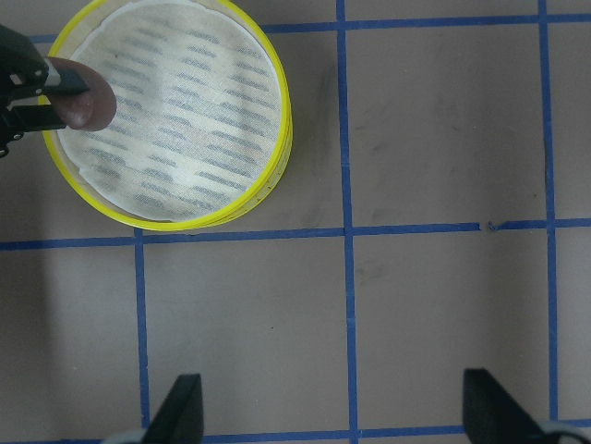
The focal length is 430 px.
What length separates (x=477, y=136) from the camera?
49.4 cm

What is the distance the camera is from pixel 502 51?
1.611 ft

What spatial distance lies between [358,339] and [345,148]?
0.223 m

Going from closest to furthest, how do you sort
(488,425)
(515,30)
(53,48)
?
(488,425) → (53,48) → (515,30)

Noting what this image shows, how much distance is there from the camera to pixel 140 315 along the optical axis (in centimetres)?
49.6

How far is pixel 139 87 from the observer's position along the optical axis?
1.328ft

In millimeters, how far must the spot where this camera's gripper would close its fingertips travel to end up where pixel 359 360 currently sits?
359

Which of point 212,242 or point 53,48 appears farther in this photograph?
point 212,242

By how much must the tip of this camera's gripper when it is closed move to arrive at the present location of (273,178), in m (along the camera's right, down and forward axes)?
(-0.038, -0.101, 0.270)

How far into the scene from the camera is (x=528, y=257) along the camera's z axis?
0.498 metres

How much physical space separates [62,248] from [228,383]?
24.9cm

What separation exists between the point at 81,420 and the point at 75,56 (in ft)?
1.322

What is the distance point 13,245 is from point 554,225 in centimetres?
63.0

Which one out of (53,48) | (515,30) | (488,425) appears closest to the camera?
(488,425)

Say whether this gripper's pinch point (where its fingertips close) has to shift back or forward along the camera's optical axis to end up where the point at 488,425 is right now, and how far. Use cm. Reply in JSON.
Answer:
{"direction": "back", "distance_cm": 3.5}

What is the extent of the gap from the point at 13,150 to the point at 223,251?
0.884 ft

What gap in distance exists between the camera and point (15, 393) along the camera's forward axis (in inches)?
19.58

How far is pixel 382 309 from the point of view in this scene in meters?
0.498

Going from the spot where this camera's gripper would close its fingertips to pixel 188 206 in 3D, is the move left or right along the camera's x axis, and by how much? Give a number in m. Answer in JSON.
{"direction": "left", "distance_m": 0.119}

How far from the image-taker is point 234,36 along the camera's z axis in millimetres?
399

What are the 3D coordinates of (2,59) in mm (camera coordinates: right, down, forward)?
(-182, -97, 258)

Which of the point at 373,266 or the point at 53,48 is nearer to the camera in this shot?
the point at 53,48

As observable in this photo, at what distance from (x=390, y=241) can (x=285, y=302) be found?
0.460 ft

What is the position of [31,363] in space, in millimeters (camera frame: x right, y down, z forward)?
(-315, 168, 497)

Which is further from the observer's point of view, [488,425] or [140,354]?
[140,354]

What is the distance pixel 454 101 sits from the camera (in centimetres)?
49.3

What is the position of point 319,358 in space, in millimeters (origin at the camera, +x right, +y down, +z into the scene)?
(21, 162, 498)
